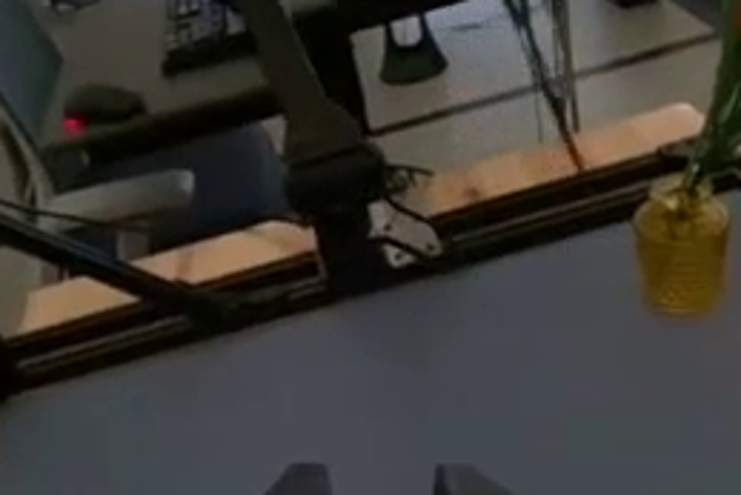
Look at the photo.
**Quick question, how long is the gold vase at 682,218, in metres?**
0.103 metres

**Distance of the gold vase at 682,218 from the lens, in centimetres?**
72.2 centimetres

